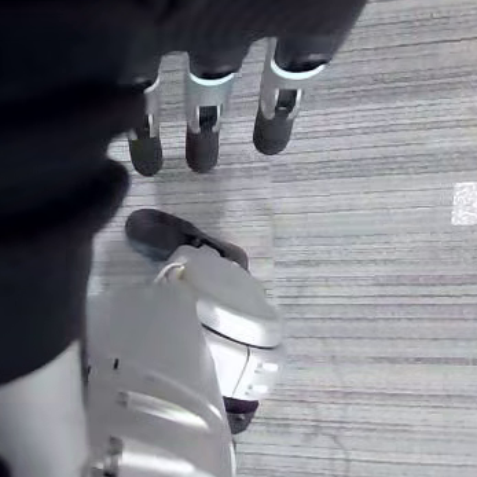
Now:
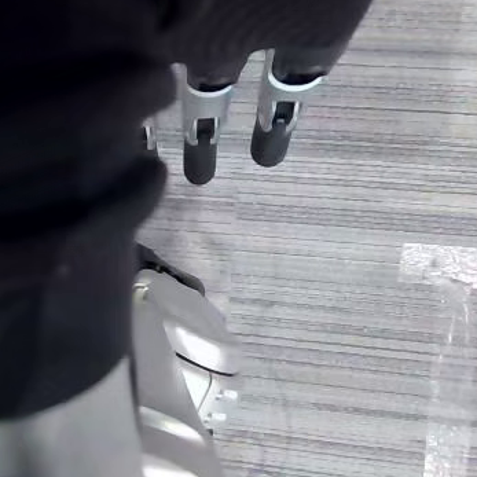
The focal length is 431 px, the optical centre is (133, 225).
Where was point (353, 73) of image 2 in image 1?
[382, 10]
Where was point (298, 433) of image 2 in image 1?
[359, 388]
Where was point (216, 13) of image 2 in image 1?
on the gripper
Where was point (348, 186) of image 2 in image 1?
[388, 132]
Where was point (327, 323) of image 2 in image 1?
[379, 276]
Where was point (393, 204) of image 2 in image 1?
[439, 144]
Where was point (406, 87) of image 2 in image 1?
[441, 16]
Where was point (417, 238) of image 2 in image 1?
[469, 177]
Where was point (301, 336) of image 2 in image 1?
[353, 291]
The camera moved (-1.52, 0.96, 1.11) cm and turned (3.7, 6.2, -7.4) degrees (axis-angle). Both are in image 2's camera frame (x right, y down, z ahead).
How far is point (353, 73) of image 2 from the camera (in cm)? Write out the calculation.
In image 1: (382, 10)
Lens distortion: small
With the camera's turn undone = (382, 10) rotated by (-3.7, -6.2, 7.4) degrees = (339, 82)
Disparity in x = 339 - 353 = -14 px
Pixels from centre = 339 - 133 = 206 px
Depth = (focal length * move right - pixels from centre * move ahead) / disparity = (431 * (-1.52) - 206 * 1.11) / (-14) = (-655.12 - 228.66) / (-14) = -883.78 / (-14) = 63.1 cm
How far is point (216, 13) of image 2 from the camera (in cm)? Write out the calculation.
In image 1: it moves with the camera, so can't triangulate
Estimated depth ~ 8.4 cm
